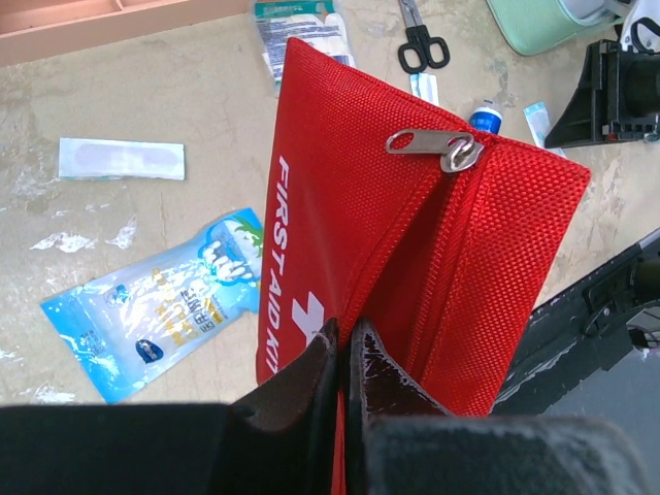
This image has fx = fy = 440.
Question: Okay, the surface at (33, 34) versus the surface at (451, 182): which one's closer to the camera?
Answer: the surface at (451, 182)

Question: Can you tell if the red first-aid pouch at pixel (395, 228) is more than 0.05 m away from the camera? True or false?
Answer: true

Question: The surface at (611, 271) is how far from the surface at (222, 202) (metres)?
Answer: approx. 0.49 m

